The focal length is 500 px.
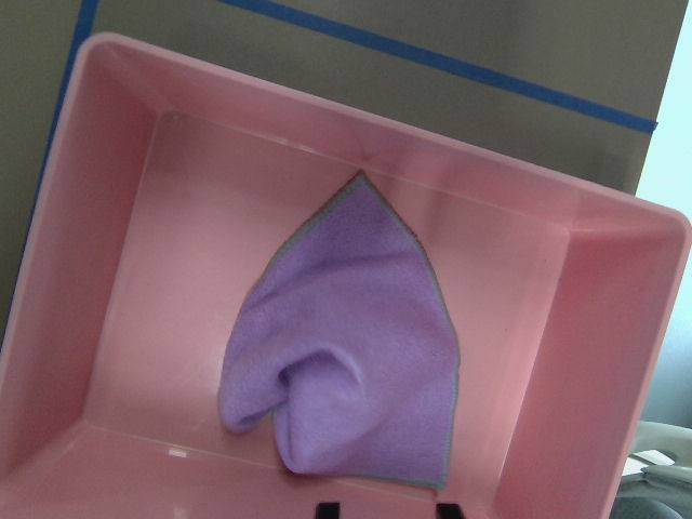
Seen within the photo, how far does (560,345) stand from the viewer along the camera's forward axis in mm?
350

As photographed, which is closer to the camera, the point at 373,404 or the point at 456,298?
the point at 373,404

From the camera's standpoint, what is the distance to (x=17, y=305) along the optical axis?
23.4 cm

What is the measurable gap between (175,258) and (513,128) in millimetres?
255

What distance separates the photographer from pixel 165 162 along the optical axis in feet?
1.092

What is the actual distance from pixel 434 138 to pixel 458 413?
215 mm

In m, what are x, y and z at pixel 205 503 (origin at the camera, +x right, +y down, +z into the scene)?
(-0.087, 0.150, 0.306)

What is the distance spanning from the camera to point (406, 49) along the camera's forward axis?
0.349 m

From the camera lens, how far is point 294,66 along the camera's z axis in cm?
34.3

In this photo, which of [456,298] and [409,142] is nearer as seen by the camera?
[409,142]

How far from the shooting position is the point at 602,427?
0.293 metres

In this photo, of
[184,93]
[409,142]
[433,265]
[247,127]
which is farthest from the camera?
[433,265]

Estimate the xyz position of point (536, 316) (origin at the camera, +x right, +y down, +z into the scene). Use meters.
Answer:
(0.140, 0.043, 0.370)

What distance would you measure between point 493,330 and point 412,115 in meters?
0.166

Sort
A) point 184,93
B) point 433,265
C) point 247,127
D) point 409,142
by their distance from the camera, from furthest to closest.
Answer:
point 433,265 → point 247,127 → point 184,93 → point 409,142

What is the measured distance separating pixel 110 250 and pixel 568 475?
1.044 ft

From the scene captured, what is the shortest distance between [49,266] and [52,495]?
0.130 metres

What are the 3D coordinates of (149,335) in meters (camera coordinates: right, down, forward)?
(-0.135, 0.053, 0.341)

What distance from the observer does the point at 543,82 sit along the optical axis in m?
0.361

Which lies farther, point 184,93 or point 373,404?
point 373,404

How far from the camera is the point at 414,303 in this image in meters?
0.351

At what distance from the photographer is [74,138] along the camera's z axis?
0.784 feet

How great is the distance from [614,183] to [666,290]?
0.412ft
